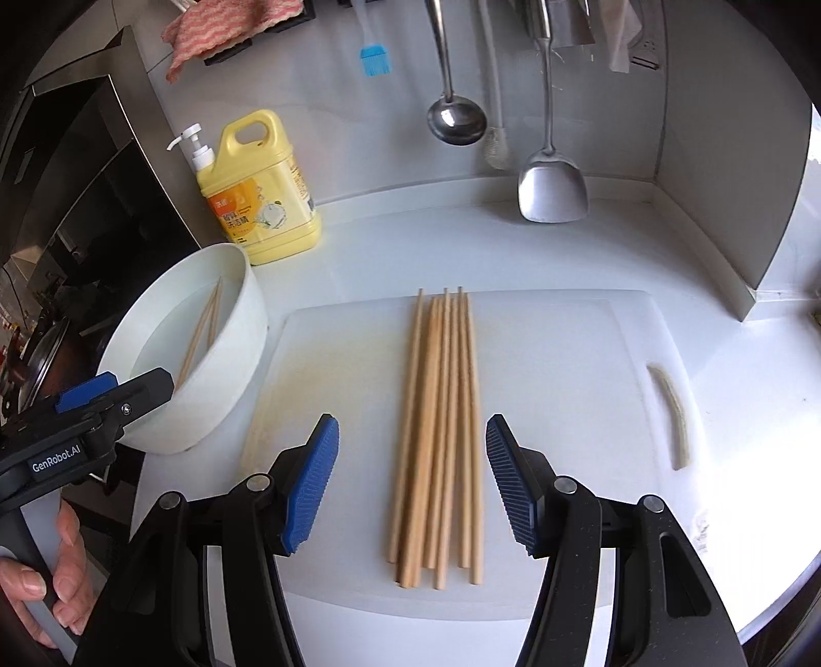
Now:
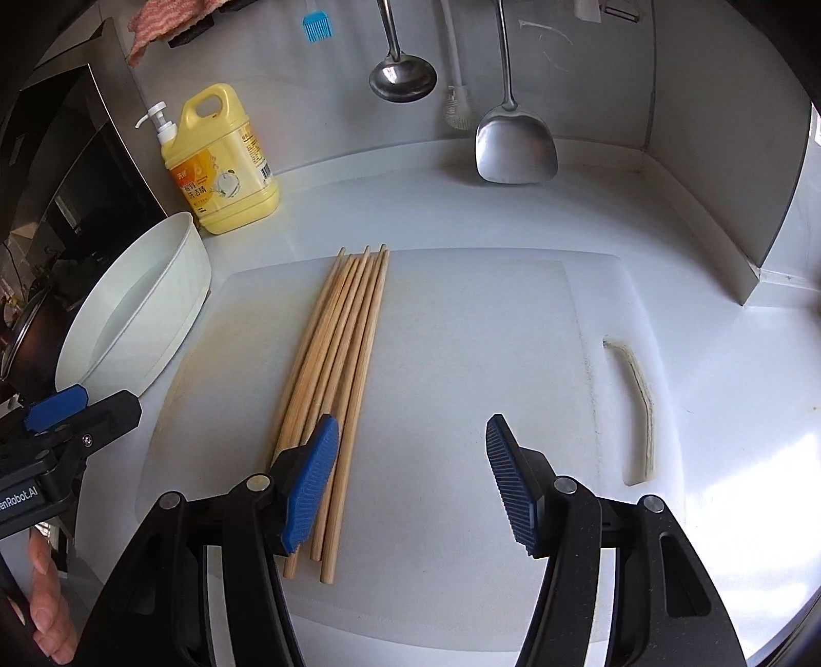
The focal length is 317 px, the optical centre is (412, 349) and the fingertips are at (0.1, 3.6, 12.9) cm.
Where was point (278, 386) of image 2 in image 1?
[392, 424]
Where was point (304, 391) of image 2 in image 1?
[427, 428]
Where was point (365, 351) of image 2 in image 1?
[474, 388]
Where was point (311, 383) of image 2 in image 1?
[431, 420]
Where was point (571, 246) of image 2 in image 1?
[611, 284]
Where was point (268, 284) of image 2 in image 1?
[345, 323]
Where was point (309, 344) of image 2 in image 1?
[418, 384]
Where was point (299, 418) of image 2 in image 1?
[428, 452]
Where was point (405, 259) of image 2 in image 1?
[483, 301]
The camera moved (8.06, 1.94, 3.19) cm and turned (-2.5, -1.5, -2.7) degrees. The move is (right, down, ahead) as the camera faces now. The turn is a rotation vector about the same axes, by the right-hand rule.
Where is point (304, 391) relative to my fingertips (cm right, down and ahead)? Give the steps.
Match in image 1: (427, 428)
Lens distortion: small
Corrected for the turn = (427, 428) rotated by (2.5, 1.5, 2.7) degrees = (432, 414)
Shift in x = 432 - 304 = 128 px
Pixels from centre = 432 - 412 = 20 px
Depth = (focal length * move right - pixels from centre * move ahead) / shift = (317 * 8.06 - 20 * 3.19) / 128 = (2555.02 - 63.8) / 128 = 2491.22 / 128 = 19.5 cm
Right of the camera ~ -7.0 cm
Down from the camera ~ 2.7 cm
From the fingertips = (right, down, depth) - fingertips = (-7.0, 2.7, 19.5) - (0.1, 3.6, 12.9) = (-7.1, -0.9, 6.6) cm
Between the fingers? no
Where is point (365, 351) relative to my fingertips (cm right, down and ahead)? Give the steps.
Match in image 1: (474, 388)
Lens distortion: small
Corrected for the turn = (474, 388) rotated by (2.5, 1.5, 2.7) degrees = (481, 377)
Shift in x = 481 - 365 = 116 px
Pixels from centre = 481 - 412 = 69 px
Depth = (focal length * move right - pixels from centre * move ahead) / shift = (317 * 8.06 - 69 * 3.19) / 116 = (2555.02 - 220.11) / 116 = 2334.91 / 116 = 20.1 cm
Right of the camera = (x - centre x) * depth / focal length = (365 - 412) * 20.1 / 317 = -3.0 cm
Down from the camera = (y - centre y) * depth / focal length = (351 - 349) * 20.1 / 317 = 0.1 cm
From the fingertips = (right, down, depth) - fingertips = (-3.0, 0.1, 20.1) - (0.1, 3.6, 12.9) = (-3.1, -3.5, 7.2) cm
Between the fingers? no
